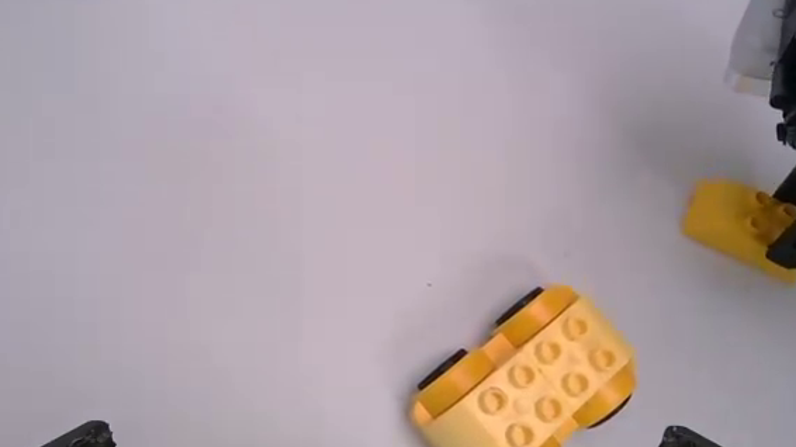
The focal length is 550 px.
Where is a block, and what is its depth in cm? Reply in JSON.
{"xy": [737, 219], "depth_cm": 28.1}
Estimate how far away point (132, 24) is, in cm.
29.5
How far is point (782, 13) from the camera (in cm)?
20.5
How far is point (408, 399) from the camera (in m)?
0.244
